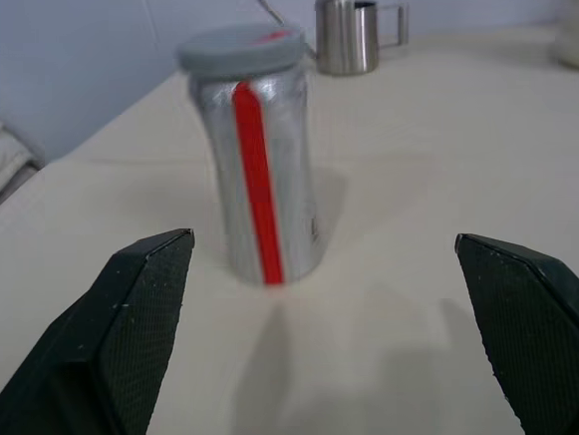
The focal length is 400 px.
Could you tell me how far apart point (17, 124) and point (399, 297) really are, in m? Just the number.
0.920
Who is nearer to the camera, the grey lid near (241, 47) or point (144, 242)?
point (144, 242)
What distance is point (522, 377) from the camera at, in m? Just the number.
0.073
